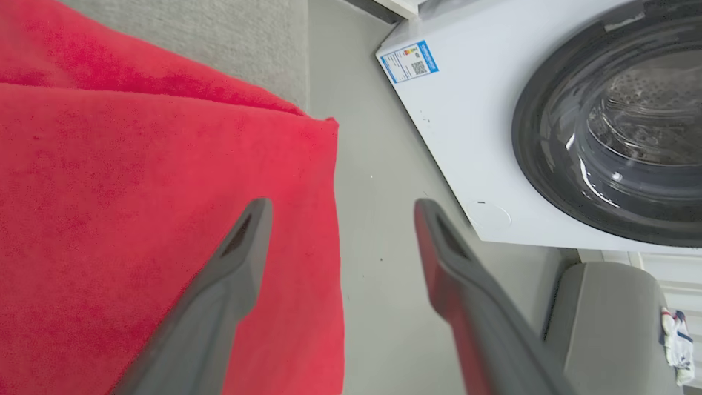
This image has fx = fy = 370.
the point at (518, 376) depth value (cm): 6.1
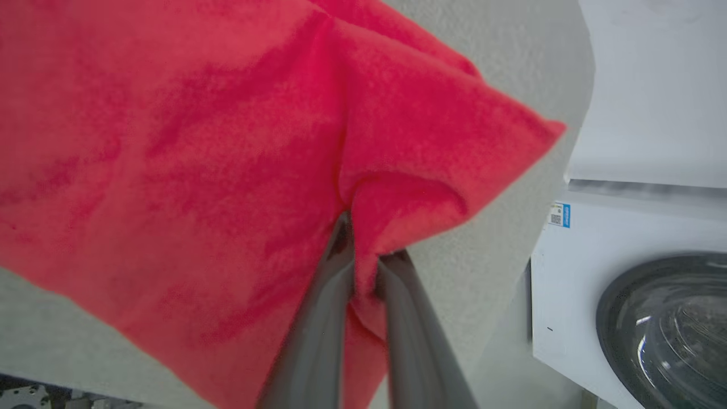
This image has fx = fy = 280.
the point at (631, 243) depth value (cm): 63.3
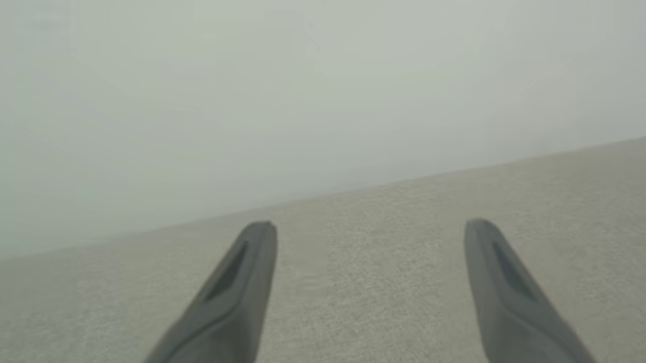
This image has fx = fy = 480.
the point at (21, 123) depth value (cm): 53.0
